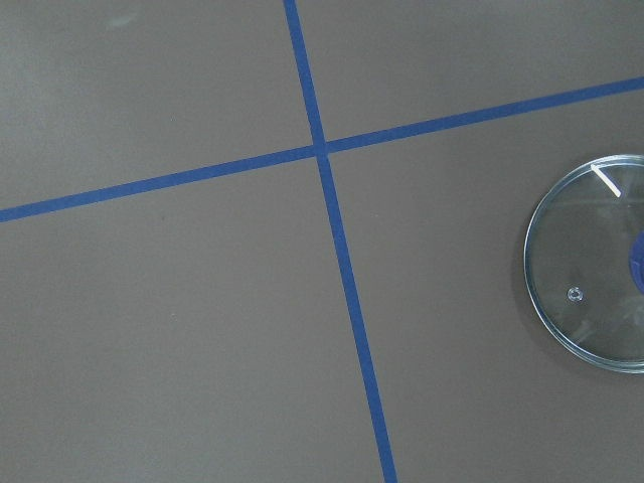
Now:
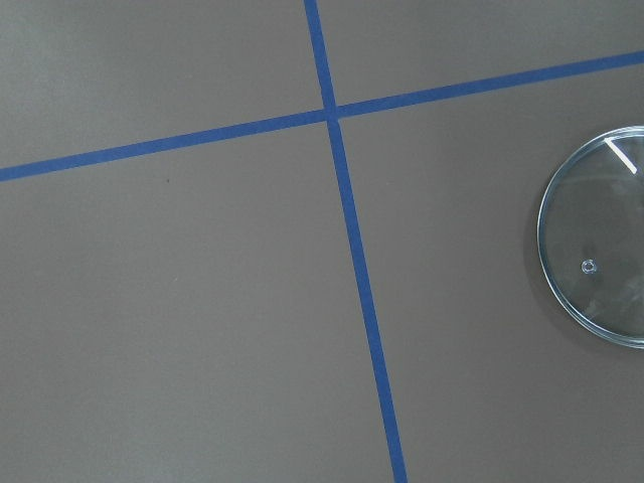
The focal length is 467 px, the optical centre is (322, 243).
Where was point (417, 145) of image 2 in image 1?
[404, 177]
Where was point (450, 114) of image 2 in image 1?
[435, 146]
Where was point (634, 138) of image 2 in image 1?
[619, 166]
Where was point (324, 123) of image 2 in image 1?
[314, 158]
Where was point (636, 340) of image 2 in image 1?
[624, 364]
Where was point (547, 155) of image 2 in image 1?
[531, 184]
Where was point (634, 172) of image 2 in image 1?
[619, 197]
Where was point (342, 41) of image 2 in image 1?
[329, 79]
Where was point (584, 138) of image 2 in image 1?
[566, 166]
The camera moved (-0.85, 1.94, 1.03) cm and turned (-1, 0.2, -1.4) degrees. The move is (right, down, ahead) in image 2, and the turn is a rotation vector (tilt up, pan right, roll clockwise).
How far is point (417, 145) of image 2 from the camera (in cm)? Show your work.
In image 1: (404, 177)
Lens distortion: small
Corrected for the turn = (404, 177) rotated by (1, -0.2, 1.4) degrees = (404, 171)
Parallax in y = 171 − 145 = 26 px
Pixels from centre = 171 − 243 = -72 px
Depth = (focal length × move down − pixels from centre × move ahead) / parallax = (467 × 1.94 − (-72) × 1.03) / 26 = (905.98 − (-74.16)) / 26 = 980.14 / 26 = 37.7 cm
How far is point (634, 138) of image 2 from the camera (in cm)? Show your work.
In image 1: (619, 166)
Lens distortion: small
Corrected for the turn = (619, 166) rotated by (1, -0.2, 1.4) degrees = (619, 165)
Parallax in y = 165 − 138 = 27 px
Pixels from centre = 165 − 243 = -78 px
Depth = (focal length × move down − pixels from centre × move ahead) / parallax = (467 × 1.94 − (-78) × 1.03) / 27 = (905.98 − (-80.34)) / 27 = 986.32 / 27 = 36.5 cm
